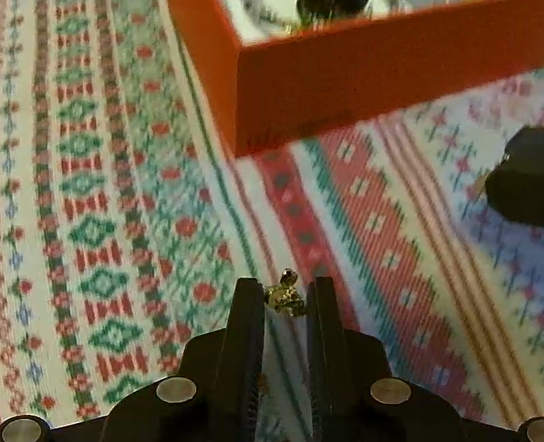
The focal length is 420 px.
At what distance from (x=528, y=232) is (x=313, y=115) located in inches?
4.03

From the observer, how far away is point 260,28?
0.573 feet

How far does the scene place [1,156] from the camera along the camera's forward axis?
0.175 m

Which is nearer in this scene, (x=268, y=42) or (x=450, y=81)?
(x=268, y=42)

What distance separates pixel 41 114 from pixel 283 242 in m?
0.114

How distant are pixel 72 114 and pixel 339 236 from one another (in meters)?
0.119

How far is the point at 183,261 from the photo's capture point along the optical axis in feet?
0.556

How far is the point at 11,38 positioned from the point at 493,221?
0.237m

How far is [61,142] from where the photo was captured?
0.597 feet

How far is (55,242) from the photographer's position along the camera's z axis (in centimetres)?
16.5

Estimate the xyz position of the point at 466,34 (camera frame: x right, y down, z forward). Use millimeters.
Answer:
(79, -74, 176)

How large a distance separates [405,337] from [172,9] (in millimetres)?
181

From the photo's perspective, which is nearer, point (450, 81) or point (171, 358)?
point (171, 358)

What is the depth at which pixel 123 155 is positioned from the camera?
7.22 inches

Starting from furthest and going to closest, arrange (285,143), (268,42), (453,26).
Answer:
(285,143) → (453,26) → (268,42)

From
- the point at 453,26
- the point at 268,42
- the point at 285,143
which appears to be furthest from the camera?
the point at 285,143

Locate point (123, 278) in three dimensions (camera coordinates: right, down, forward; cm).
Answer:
(-5.2, 2.1, 16.4)

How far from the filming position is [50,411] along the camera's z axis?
0.142m

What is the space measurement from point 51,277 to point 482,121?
0.630ft

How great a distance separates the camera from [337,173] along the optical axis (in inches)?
7.56

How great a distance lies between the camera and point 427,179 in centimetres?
19.1

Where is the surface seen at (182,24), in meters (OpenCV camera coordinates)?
(-0.041, -0.088, 0.206)

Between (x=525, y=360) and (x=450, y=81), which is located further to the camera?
(x=450, y=81)
